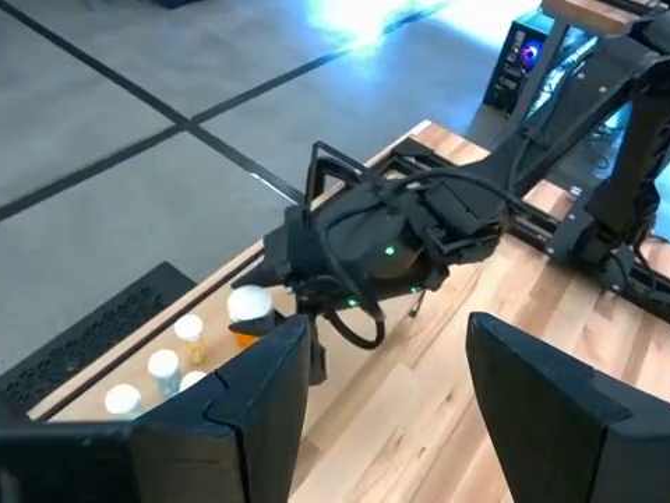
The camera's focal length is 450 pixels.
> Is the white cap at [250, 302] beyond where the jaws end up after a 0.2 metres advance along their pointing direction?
Yes
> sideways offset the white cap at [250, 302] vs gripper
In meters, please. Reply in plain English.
I'd say 0.111 metres to the left.
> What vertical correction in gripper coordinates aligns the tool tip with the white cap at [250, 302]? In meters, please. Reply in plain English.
It's 0.150 metres down in the gripper's frame.
